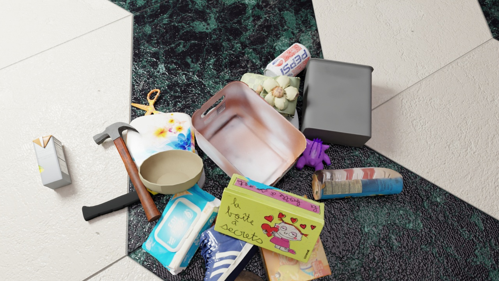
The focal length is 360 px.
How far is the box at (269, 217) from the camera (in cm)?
79.1
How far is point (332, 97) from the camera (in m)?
0.976
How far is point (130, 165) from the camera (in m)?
0.893
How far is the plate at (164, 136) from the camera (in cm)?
96.4
